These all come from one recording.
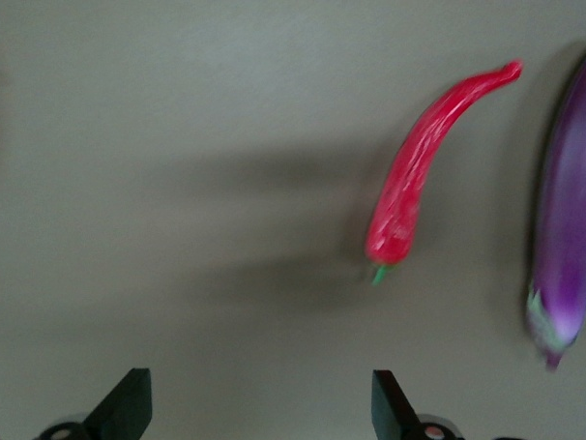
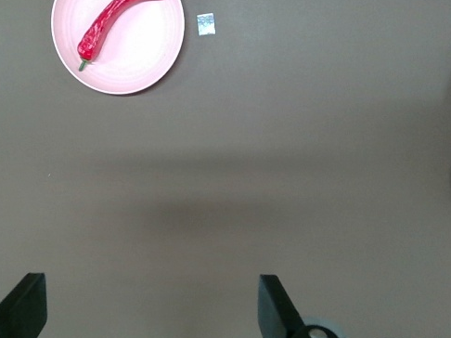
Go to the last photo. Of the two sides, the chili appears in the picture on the left.
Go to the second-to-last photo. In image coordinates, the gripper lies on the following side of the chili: left.
